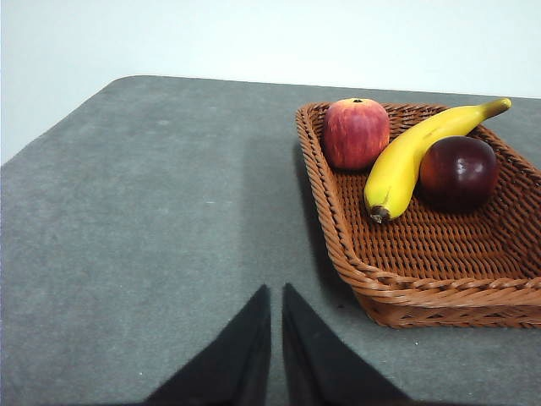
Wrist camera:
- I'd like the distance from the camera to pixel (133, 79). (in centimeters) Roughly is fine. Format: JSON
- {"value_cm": 68}
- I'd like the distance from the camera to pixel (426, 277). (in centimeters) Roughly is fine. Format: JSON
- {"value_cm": 29}
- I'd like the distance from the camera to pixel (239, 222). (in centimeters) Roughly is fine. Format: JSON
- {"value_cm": 34}
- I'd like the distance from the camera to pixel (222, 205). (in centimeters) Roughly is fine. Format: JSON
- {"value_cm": 36}
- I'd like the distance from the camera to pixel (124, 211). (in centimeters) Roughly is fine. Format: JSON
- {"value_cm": 35}
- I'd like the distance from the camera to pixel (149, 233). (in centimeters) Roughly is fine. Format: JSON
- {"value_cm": 32}
